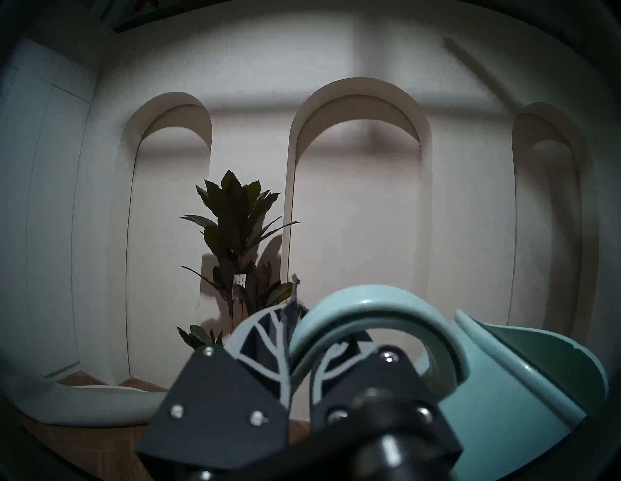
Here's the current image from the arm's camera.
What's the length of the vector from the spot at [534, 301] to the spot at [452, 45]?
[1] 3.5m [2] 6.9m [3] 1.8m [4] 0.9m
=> 3
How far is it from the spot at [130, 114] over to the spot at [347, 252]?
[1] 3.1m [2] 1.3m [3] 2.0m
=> 3
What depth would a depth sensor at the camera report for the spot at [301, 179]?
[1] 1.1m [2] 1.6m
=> 2
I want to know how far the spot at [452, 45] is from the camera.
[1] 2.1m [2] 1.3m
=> 2
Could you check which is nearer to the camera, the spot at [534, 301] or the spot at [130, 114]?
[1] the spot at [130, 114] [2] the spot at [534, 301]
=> 2
